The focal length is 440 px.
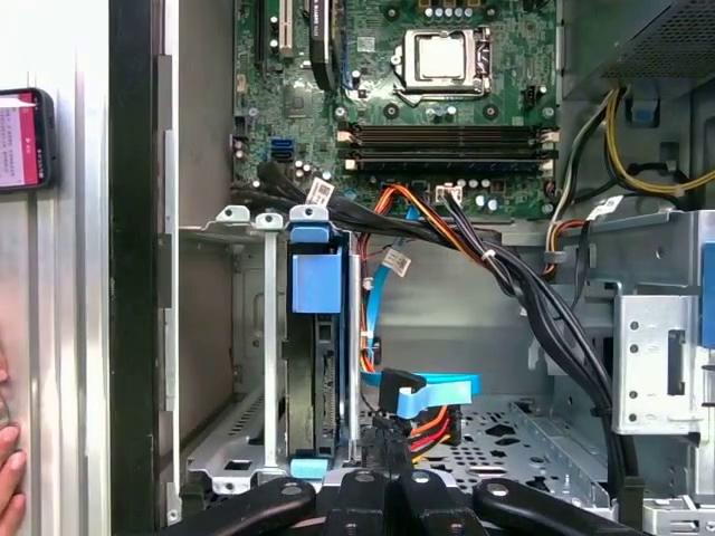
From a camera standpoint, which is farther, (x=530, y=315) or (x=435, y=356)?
(x=435, y=356)

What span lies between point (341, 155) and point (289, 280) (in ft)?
0.49

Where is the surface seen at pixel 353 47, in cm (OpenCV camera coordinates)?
(-0.3, -17.2, 33.5)

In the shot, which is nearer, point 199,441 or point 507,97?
point 199,441

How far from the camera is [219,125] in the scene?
308 millimetres

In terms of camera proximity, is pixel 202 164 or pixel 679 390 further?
pixel 202 164

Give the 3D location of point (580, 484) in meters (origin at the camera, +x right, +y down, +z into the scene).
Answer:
(0.113, 0.107, 0.223)

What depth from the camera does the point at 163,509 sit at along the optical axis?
18.9cm

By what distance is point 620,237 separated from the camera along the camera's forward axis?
9.62 inches

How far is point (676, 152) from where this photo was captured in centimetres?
33.8

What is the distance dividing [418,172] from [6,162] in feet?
1.06

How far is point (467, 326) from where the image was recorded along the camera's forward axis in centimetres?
35.2

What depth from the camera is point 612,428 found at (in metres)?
0.19

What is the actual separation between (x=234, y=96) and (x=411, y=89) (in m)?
0.14

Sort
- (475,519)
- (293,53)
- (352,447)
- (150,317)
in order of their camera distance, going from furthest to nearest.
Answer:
1. (293,53)
2. (352,447)
3. (150,317)
4. (475,519)

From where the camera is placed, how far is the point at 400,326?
13.91 inches

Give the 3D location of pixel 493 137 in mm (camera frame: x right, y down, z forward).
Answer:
(100, -100, 326)

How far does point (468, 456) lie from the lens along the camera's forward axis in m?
0.26

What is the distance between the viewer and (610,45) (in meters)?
0.27

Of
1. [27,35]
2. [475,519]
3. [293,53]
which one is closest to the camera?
[475,519]

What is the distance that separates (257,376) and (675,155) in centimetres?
37.0

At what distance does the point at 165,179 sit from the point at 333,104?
183 millimetres

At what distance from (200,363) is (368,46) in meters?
0.26
